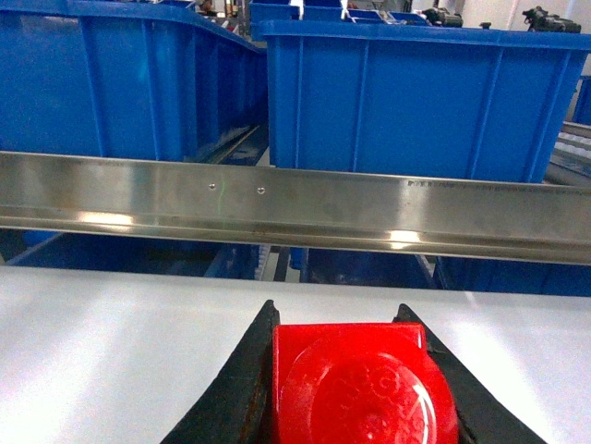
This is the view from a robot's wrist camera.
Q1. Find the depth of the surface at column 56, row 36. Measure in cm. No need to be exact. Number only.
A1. 37

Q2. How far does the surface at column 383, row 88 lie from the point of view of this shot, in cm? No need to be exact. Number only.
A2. 39

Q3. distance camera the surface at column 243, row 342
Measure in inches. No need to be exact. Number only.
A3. 3

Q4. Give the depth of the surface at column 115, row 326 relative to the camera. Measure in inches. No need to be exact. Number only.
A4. 18

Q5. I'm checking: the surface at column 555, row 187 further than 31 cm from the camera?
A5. Yes.

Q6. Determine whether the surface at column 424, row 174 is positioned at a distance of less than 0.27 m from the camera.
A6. No.

